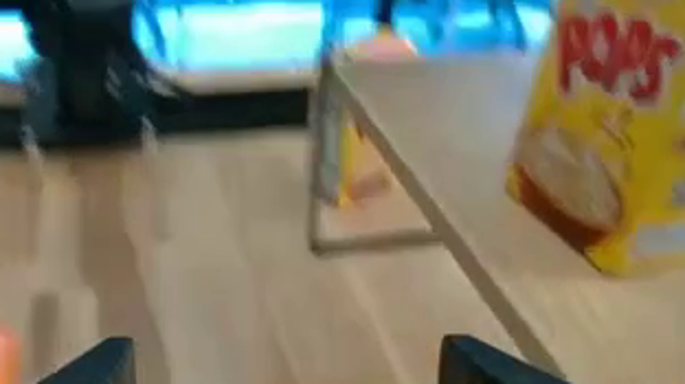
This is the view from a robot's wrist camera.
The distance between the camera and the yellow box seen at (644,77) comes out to 26.4 centimetres.
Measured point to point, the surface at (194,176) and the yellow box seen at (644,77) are 42.7 centimetres apart.
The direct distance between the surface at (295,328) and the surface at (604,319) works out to 23.8 centimetres.
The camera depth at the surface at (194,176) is 62.2 centimetres.
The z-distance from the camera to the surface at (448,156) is 36.5 centimetres.
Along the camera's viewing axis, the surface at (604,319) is 26.6 centimetres out.
